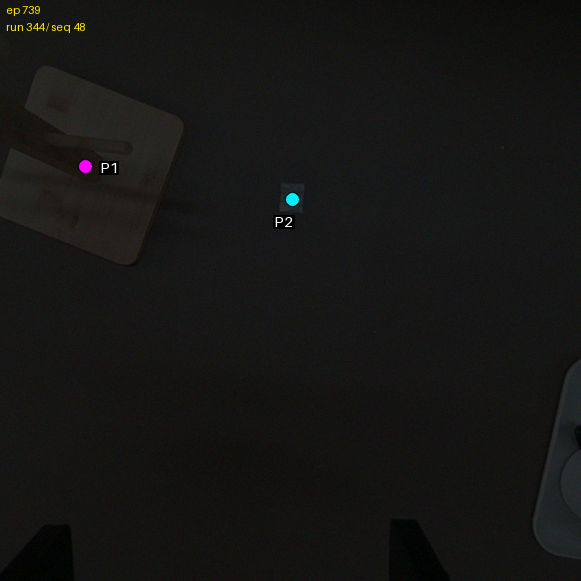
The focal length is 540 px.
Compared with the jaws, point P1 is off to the left.
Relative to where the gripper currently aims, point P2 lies 3.4 centimetres to the right and 16.2 centimetres up.
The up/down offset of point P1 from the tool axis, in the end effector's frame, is 18.8 centimetres up.
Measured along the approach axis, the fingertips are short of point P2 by 40.0 centimetres.
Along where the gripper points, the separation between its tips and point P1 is 36.4 centimetres.
